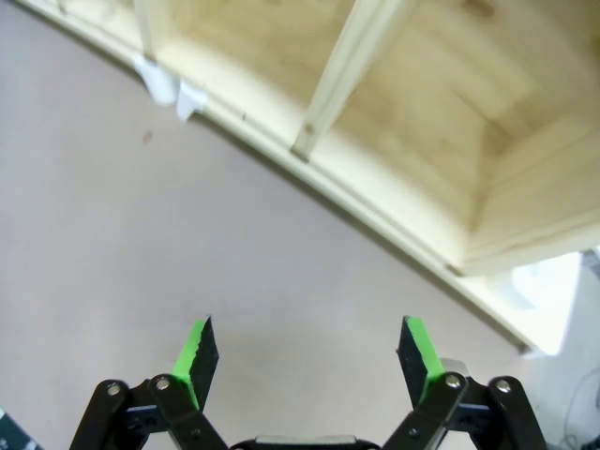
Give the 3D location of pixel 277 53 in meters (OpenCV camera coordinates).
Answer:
(-0.024, -0.182, 0.314)

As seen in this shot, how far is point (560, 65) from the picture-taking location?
0.745 feet

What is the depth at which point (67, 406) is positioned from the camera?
25.7 centimetres

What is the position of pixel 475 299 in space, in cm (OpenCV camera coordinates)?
(19.2, 7.4, 33.5)

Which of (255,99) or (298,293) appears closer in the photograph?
(255,99)

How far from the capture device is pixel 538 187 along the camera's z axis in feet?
0.809

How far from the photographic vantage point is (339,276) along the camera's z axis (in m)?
0.351

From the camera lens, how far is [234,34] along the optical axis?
1.018 feet

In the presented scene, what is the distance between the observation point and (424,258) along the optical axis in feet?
1.062

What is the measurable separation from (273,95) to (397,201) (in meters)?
0.154

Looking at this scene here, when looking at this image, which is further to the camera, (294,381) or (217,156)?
(217,156)

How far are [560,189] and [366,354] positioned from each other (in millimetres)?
247

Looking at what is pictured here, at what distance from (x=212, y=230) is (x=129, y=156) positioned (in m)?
0.125

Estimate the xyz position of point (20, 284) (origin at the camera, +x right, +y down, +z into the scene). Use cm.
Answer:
(-30.0, 5.6, 27.2)

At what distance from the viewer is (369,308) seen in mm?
350

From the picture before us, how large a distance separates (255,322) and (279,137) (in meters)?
0.177

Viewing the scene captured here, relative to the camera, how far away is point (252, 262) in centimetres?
33.5

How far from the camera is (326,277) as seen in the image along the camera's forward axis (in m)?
0.347

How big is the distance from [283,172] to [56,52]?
372 millimetres

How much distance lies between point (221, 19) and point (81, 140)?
20.7cm
